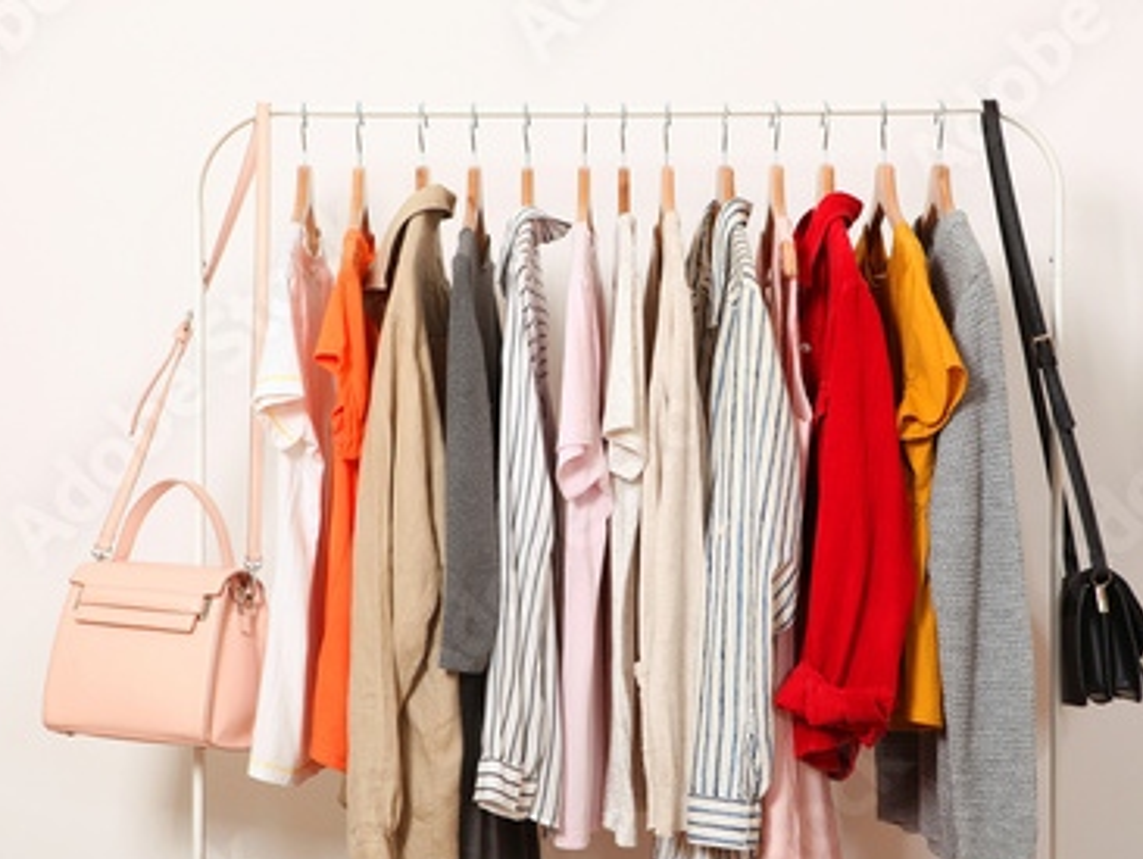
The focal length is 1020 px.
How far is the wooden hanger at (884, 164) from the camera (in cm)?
145.2
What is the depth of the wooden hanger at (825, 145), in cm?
147.3
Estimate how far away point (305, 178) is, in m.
1.455
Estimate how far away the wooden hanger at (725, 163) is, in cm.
147.8
